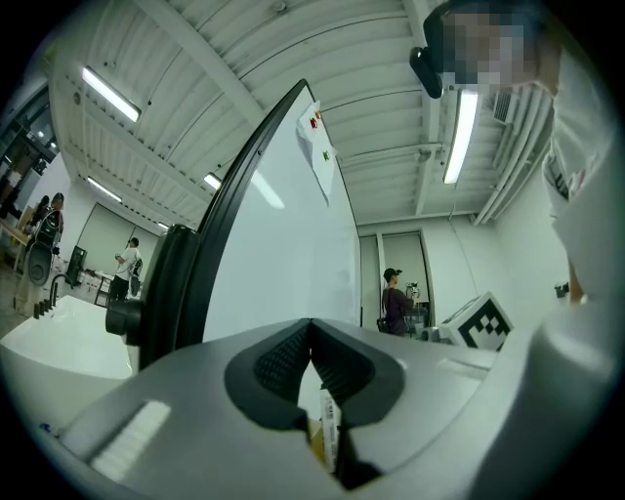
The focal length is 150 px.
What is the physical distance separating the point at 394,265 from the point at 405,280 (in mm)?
286

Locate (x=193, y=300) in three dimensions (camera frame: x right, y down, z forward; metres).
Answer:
(-0.062, 0.027, 0.064)

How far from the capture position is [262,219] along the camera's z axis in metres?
0.125

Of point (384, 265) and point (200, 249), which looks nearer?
point (200, 249)

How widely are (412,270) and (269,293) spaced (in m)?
2.348

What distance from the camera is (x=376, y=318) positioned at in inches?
70.43

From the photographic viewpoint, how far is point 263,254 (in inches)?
4.90

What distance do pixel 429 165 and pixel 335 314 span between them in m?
1.663

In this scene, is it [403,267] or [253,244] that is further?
[403,267]

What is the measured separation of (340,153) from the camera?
1.374 metres

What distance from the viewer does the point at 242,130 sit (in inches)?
44.50

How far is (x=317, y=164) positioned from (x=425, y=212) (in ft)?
7.625

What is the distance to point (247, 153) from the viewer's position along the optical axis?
0.103 metres

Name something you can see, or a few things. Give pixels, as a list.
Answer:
- printed marker label (330, 434)

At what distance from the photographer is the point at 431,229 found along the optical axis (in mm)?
1867

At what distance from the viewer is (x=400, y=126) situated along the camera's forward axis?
0.989m

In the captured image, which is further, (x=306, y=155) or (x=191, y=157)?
(x=191, y=157)

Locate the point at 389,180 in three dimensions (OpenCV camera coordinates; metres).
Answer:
(0.953, -0.855, 1.588)
